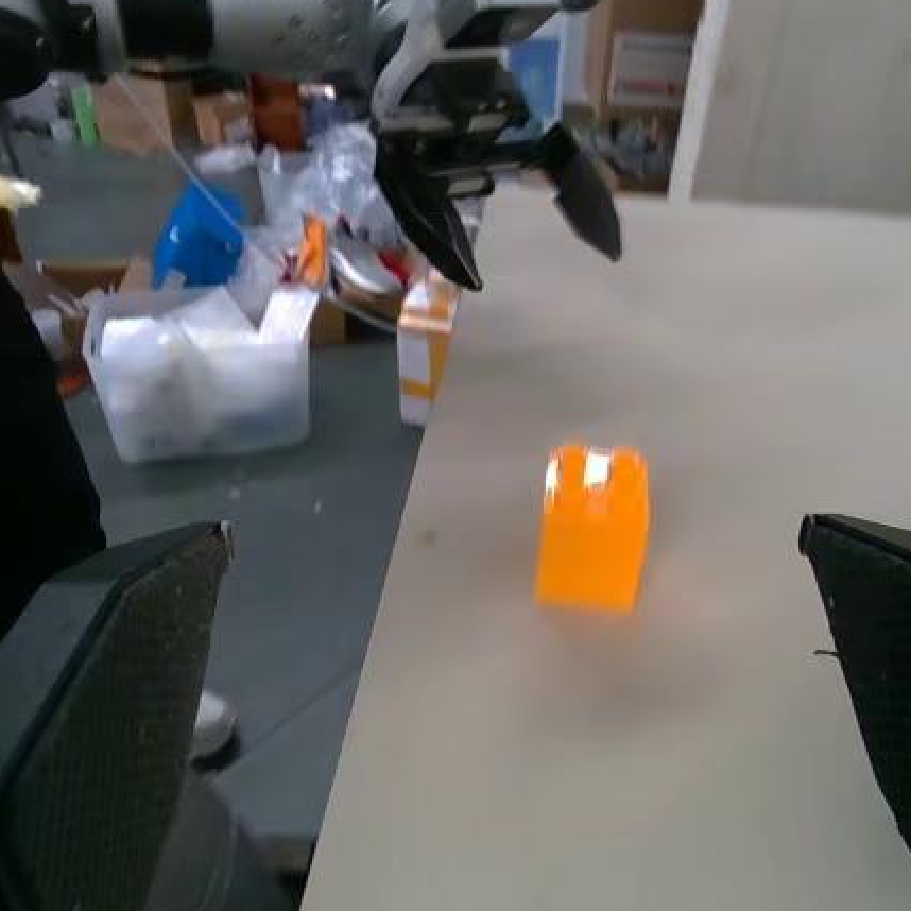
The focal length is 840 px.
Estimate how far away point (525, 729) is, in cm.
23.2
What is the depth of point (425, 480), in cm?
32.0
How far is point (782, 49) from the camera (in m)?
0.884
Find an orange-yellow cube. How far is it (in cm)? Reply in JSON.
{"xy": [591, 527], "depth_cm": 24.3}
